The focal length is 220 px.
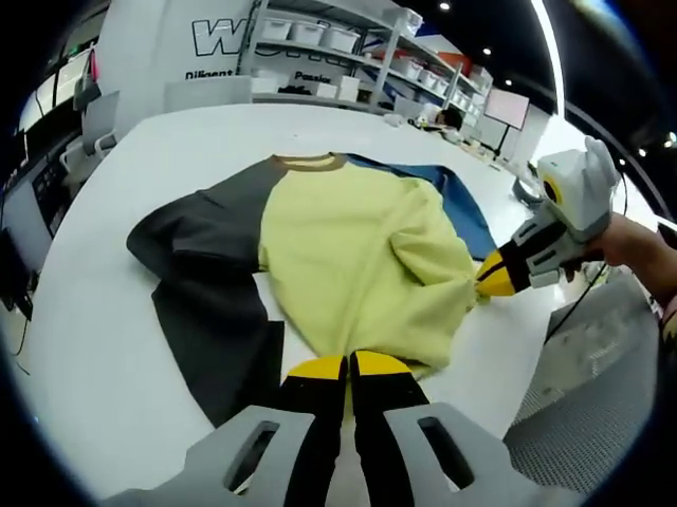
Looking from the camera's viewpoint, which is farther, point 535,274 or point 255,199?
point 255,199

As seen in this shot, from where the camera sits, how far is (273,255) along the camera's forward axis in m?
0.18

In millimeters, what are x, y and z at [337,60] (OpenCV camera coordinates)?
(-75, -2464, 2070)

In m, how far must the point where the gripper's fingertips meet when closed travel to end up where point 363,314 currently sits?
0.04

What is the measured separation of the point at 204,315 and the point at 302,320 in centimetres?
6.6

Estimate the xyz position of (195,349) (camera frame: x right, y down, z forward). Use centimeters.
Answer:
(-9.2, 5.9, 10.7)

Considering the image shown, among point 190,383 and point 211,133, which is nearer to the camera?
point 190,383

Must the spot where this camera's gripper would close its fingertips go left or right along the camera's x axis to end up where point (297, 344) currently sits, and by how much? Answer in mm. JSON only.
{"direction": "left", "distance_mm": 27}

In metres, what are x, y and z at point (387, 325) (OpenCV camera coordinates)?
(0.026, 0.043, 0.129)

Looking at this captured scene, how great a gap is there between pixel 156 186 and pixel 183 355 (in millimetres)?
251

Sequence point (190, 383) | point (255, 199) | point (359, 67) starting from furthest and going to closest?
point (359, 67)
point (255, 199)
point (190, 383)

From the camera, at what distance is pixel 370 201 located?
11.08 inches

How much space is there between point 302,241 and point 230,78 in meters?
1.07

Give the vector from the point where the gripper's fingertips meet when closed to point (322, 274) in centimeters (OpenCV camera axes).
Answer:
(-1.5, -3.4, 5.4)

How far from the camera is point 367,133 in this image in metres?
0.64

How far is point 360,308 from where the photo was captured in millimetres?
159

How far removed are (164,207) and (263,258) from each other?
0.449 ft

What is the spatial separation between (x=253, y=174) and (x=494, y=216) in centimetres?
47.5

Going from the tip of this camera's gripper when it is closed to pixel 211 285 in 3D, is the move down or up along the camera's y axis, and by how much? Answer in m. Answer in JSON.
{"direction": "up", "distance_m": 0.029}

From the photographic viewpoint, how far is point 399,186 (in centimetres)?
33.5

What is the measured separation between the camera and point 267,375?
0.362 feet

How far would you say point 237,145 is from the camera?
14.04 inches

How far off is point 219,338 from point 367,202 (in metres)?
0.23

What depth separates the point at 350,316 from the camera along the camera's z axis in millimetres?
152

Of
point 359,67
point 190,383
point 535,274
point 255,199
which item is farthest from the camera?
point 359,67

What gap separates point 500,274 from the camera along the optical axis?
0.602ft

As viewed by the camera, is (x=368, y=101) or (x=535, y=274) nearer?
(x=535, y=274)
